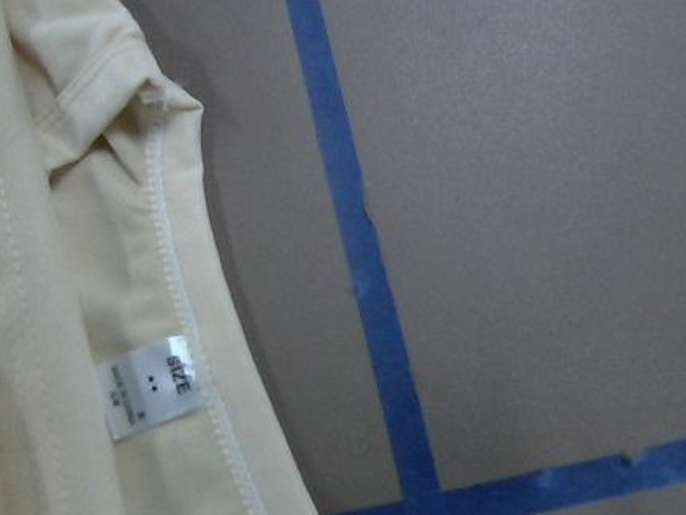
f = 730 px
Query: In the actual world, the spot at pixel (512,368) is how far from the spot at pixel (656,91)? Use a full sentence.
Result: The distance from the spot at pixel (512,368) to the spot at pixel (656,91) is 0.091 meters.
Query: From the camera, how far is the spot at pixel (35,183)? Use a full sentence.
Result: Looking through the camera, the spot at pixel (35,183) is about 0.208 meters away.
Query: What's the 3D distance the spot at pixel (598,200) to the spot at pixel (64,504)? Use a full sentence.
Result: The real-world distance between the spot at pixel (598,200) and the spot at pixel (64,504) is approximately 0.164 meters.
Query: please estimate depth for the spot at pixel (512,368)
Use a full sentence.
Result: Measured from the camera, the spot at pixel (512,368) is 0.193 meters away.
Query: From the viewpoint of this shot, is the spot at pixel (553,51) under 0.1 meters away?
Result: No.
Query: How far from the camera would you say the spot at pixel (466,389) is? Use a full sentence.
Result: The estimated depth of the spot at pixel (466,389) from the camera is 0.192 meters.
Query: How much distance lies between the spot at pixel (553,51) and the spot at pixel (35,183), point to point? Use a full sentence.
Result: The distance separating the spot at pixel (553,51) and the spot at pixel (35,183) is roughly 0.155 meters.
